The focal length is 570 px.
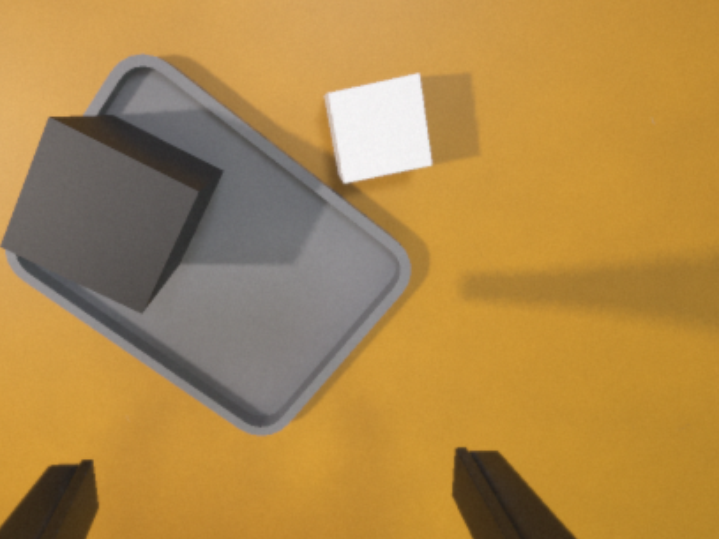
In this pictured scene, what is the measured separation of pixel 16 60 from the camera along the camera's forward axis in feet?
0.613

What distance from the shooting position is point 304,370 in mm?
226

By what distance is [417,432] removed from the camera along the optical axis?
242 mm

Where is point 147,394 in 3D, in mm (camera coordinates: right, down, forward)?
(-87, 52, 226)

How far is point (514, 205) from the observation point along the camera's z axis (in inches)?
8.68

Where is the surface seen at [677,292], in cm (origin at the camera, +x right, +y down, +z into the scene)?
(11.8, 0.9, 23.6)

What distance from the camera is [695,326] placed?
0.791 feet

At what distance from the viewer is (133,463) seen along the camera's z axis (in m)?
0.233

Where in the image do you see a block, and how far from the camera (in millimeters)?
(378, 128), 180 millimeters

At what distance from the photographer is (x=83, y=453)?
0.230 metres

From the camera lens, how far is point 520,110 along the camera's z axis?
211 millimetres

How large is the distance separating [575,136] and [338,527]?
18.4cm

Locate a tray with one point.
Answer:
(242, 265)
